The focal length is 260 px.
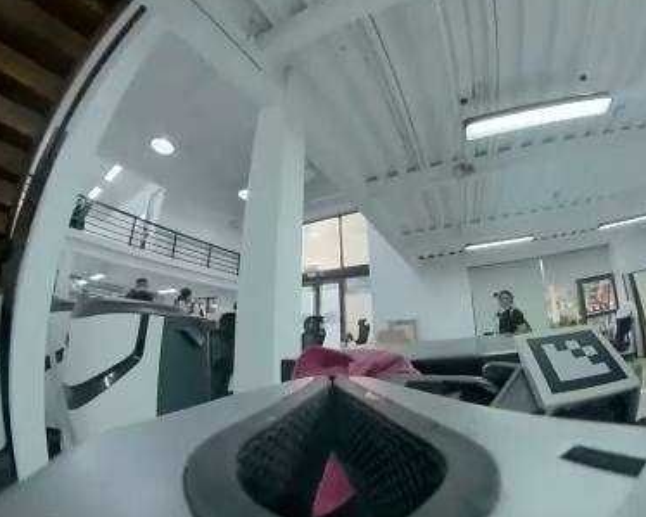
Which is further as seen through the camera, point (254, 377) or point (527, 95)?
point (527, 95)

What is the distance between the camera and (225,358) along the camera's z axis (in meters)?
2.085

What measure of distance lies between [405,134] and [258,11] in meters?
1.561

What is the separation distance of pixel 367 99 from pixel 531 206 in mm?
3379

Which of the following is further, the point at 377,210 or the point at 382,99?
the point at 377,210

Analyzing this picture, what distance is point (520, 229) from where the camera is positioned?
3834mm

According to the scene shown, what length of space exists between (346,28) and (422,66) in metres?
0.601

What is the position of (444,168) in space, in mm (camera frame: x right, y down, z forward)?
(1282, -943, 2514)

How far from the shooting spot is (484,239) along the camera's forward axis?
412.7 centimetres

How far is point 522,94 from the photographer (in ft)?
5.111

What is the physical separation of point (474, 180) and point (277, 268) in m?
2.834

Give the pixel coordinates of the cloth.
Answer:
[349,363]

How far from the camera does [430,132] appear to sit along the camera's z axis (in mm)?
2124

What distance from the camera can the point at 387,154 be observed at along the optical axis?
247.7 centimetres

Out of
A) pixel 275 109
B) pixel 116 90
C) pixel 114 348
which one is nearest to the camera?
pixel 116 90

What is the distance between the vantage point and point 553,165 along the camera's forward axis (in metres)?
2.380

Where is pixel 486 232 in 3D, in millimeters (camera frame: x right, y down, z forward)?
(2820, -434, 4068)

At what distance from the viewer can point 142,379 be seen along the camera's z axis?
0.965 m
